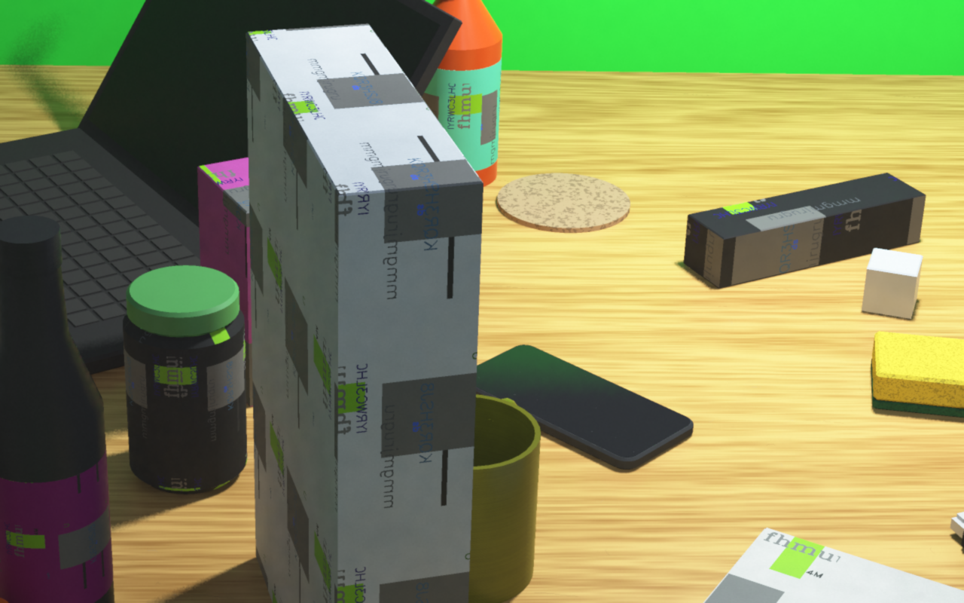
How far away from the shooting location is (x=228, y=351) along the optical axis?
1.15 metres

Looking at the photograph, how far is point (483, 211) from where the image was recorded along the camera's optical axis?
153.7cm

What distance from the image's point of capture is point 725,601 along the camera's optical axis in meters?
1.07

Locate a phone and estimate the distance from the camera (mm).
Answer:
(583, 407), 1269 mm

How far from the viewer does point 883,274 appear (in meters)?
1.40

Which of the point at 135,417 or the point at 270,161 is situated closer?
the point at 270,161

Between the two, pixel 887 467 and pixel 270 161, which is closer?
pixel 270 161

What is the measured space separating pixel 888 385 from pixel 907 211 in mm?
244

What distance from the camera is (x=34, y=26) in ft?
5.76

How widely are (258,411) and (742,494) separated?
30.0 centimetres

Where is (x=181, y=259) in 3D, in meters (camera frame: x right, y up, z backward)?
(-0.204, 0.028, -1.422)

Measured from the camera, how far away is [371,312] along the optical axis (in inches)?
33.80

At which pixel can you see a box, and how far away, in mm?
(803, 229), 1451 mm

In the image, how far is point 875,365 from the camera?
4.267 ft

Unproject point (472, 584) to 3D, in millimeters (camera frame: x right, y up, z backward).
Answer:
(-5, -147, -1087)

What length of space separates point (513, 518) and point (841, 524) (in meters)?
0.21

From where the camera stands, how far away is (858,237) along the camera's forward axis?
1481 millimetres

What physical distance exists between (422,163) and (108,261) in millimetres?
600
